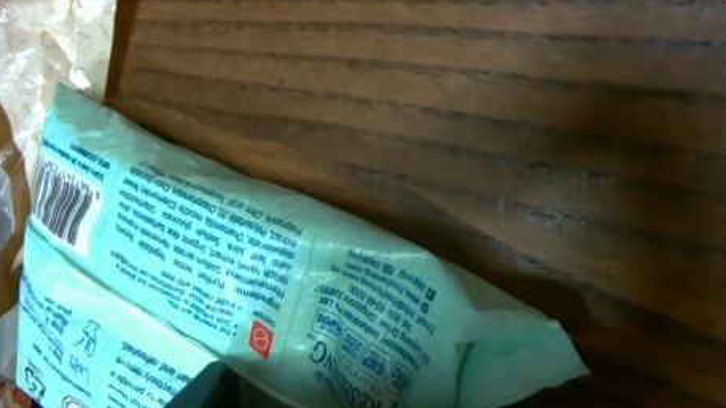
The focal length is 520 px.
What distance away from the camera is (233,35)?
0.390ft

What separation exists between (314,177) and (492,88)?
41 millimetres

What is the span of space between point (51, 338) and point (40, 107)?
59 millimetres

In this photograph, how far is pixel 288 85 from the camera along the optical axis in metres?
0.113

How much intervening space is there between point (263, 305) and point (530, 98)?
61mm

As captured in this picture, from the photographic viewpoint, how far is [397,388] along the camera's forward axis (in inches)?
3.32

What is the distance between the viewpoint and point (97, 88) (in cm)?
13.4

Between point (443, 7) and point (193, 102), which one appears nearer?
point (443, 7)

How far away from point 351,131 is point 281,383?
5.1 cm

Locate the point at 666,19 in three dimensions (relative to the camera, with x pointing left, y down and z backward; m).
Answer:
(-0.048, -0.029, -0.082)

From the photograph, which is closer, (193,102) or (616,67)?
(616,67)

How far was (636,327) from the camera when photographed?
0.086 m

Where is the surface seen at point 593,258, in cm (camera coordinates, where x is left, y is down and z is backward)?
(-3.9, 0.9, -8.8)

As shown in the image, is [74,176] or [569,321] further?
[74,176]

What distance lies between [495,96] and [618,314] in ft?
0.142

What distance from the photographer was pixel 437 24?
9.8 centimetres

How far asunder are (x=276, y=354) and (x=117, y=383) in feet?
0.146

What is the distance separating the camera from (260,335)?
0.096 m

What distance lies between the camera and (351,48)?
10.6 cm

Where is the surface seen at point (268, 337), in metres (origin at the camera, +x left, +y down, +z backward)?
(0.018, 0.025, -0.096)

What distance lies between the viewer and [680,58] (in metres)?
0.081
